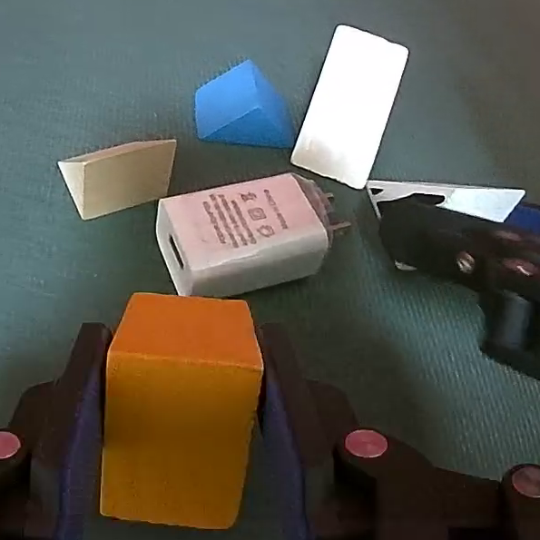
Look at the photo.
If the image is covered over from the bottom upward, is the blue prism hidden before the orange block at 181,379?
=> no
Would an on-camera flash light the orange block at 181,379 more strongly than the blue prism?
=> yes
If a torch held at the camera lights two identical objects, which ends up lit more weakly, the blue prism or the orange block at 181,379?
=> the blue prism
